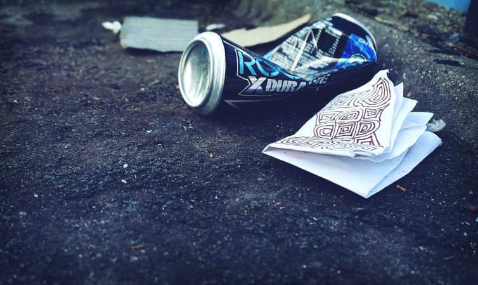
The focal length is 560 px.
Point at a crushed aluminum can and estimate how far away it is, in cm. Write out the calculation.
Position in the image: (275, 68)
Endpoints: (180, 84), (376, 47)
Size in the image = sqrt((376 - 180)**2 + (84 - 47)**2) = 199 px
Physical size ~ 14.6 cm
Distance = focal length * physical size / size in the image = 560 * 14.6 / 199 = 41.1 cm
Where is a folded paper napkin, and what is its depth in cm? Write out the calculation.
Position in the image: (361, 138)
Endpoints: (265, 153), (431, 117)
Size in the image = sqrt((431 - 265)**2 + (153 - 117)**2) = 170 px
Physical size ~ 11.0 cm
Distance = focal length * physical size / size in the image = 560 * 11.0 / 170 = 36.2 cm
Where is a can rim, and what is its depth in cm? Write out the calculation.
Position in the image: (213, 70)
Endpoints: (202, 114), (210, 32)
Size in the image = sqrt((210 - 202)**2 + (114 - 32)**2) = 82 px
Physical size ~ 5.7 cm
Distance = focal length * physical size / size in the image = 560 * 5.7 / 82 = 38.9 cm
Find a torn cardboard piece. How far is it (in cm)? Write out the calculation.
Position in the image: (264, 32)
Endpoints: (222, 35), (311, 18)
Size in the image = sqrt((311 - 222)**2 + (35 - 18)**2) = 91 px
Physical size ~ 8.6 cm
Distance = focal length * physical size / size in the image = 560 * 8.6 / 91 = 52.9 cm
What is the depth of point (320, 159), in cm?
35.5
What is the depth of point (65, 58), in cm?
50.0
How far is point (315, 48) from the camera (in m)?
0.43
